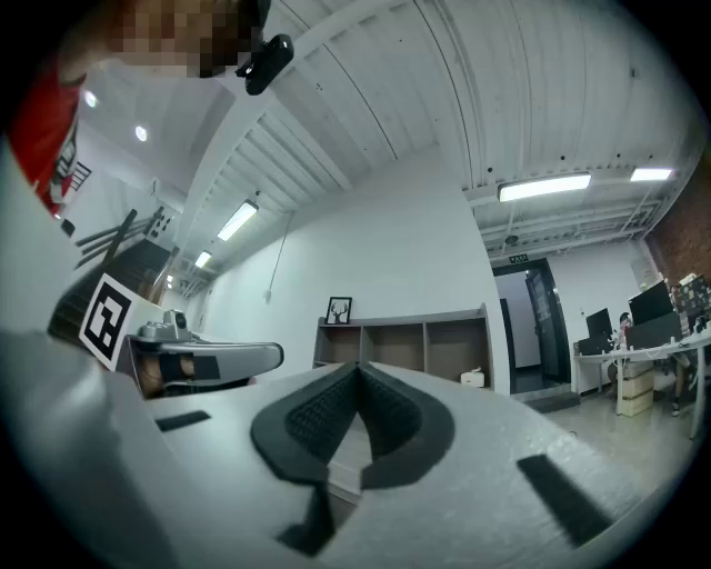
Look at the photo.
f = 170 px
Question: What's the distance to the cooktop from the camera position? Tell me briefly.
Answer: I can't see the cooktop here.

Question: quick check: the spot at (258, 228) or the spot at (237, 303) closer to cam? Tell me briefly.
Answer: That's the spot at (237, 303).

